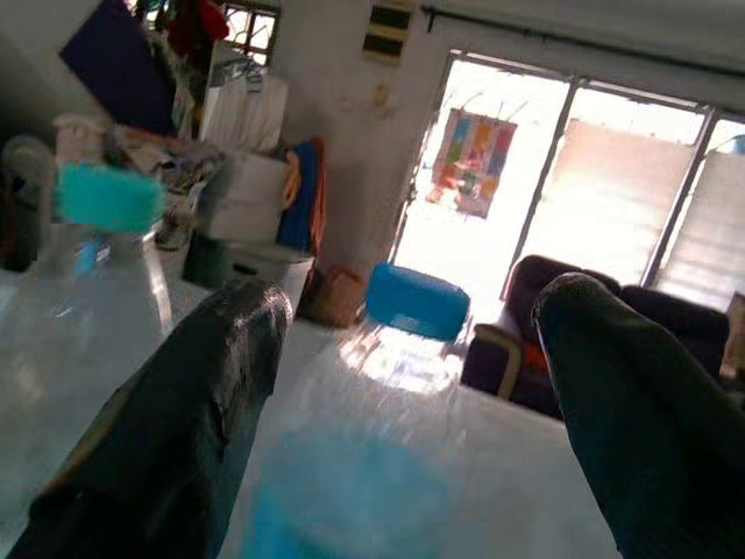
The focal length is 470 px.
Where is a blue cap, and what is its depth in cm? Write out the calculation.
Pixel: (412, 302)
Opposite edges: (368, 288), (465, 318)
Size in the image = √((465 - 368)² + (318 - 288)²) = 102 px
Actual size ≈ 3.0 cm
Distance = focal length · actual size / size in the image = 470 · 3.0 / 102 = 13.8 cm
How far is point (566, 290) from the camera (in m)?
0.10
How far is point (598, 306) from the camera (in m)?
0.09
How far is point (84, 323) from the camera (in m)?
0.15
